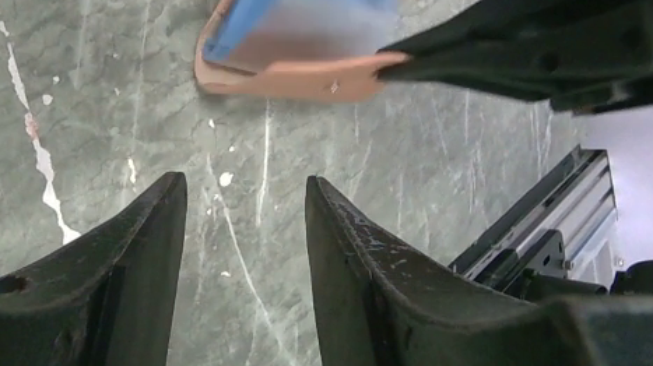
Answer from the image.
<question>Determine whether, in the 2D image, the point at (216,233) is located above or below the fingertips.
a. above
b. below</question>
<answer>b.</answer>
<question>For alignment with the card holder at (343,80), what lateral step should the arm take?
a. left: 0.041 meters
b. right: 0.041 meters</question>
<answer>b.</answer>
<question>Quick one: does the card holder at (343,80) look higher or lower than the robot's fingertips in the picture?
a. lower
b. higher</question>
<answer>b.</answer>
